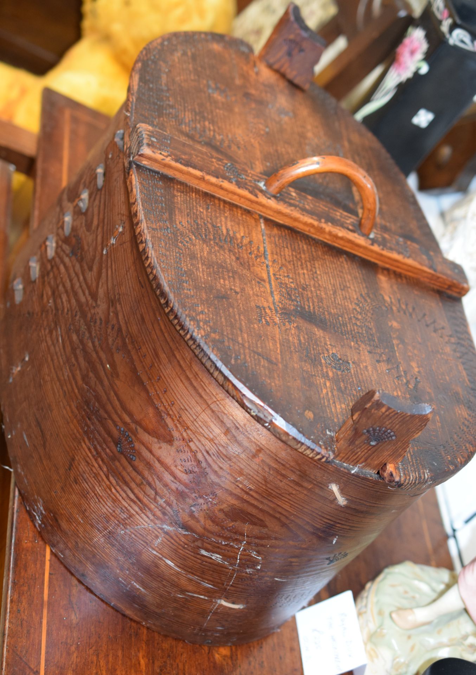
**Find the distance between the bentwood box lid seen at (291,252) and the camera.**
About 60.3 cm from the camera.

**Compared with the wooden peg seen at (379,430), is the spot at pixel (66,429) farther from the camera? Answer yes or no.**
Yes

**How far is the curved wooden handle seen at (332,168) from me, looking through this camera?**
Approximately 58.7 cm.

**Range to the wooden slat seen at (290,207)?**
The camera is 61.8 cm from the wooden slat seen at (290,207).

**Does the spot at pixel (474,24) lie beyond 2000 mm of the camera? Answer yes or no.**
No

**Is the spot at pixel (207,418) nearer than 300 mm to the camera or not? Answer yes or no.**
No

